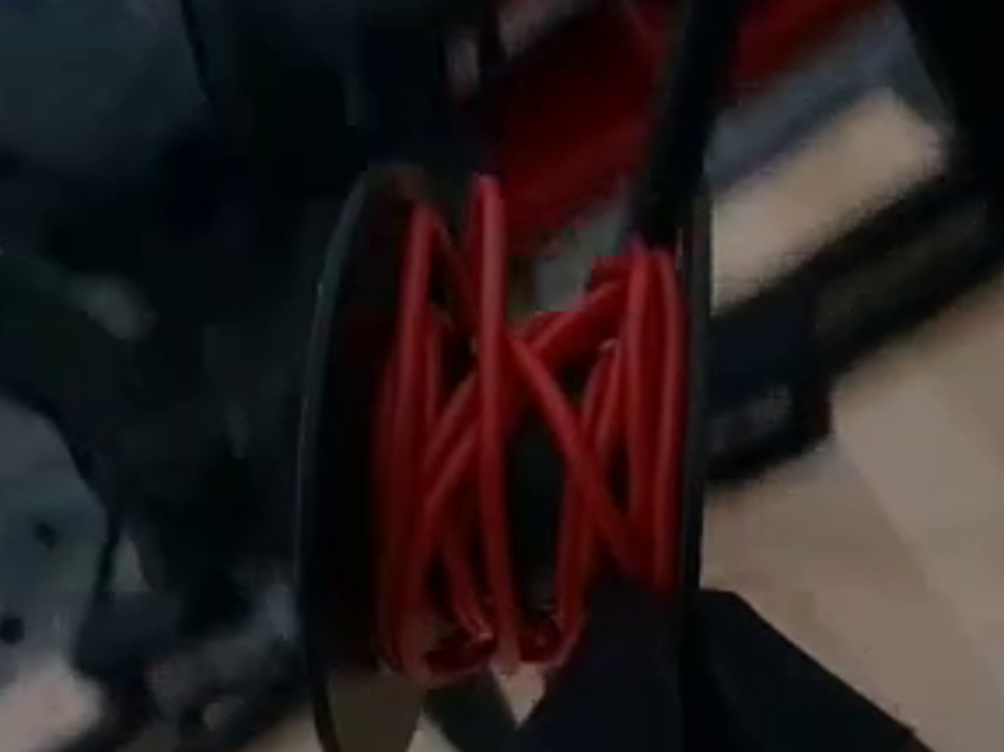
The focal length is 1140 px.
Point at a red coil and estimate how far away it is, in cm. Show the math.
Position in the image: (477, 369)
Opposite edges: (379, 429), (680, 438)
Apparent size = √((680 - 379)² + (438 - 429)²) = 301 px
Real size ≈ 3.2 cm
Distance from the camera = focal length · real size / apparent size = 1140 · 3.2 / 301 = 12.1 cm
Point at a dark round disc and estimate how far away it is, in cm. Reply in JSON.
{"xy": [362, 697], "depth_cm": 12.0}
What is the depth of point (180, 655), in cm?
25.5
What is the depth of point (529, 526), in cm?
11.8
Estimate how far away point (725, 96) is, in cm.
40.3
